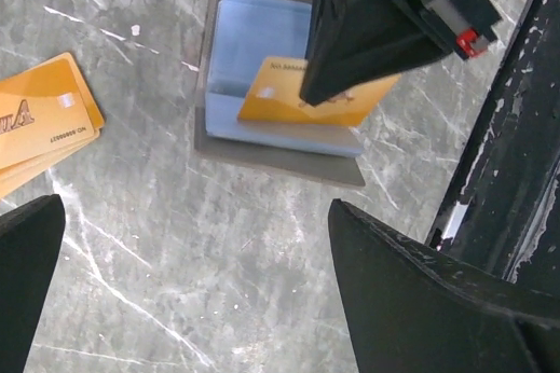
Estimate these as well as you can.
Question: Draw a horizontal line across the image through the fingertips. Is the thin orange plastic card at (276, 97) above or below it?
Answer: above

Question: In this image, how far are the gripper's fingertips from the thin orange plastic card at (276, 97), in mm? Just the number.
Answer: 134

